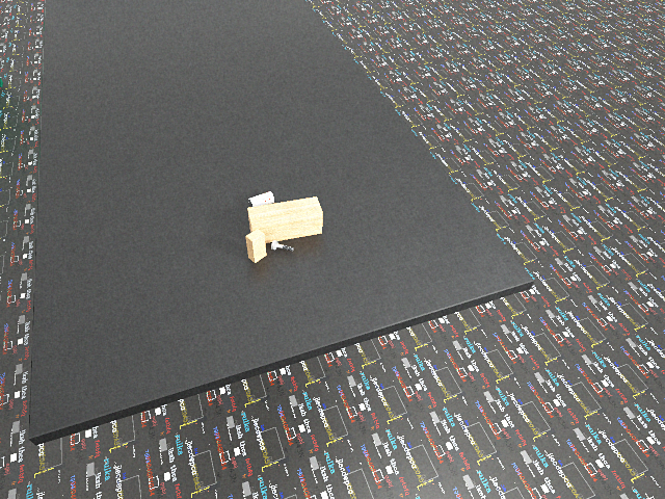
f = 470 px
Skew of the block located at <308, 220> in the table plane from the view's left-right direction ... 16 deg
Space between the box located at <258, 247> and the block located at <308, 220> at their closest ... 0.016 m
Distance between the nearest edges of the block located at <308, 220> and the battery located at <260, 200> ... 0.045 m
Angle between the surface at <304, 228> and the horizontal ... 90 deg
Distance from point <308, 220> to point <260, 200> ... 0.130 m
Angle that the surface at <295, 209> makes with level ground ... 0 deg
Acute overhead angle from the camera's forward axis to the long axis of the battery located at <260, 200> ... 56 deg
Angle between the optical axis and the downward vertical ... 42 deg
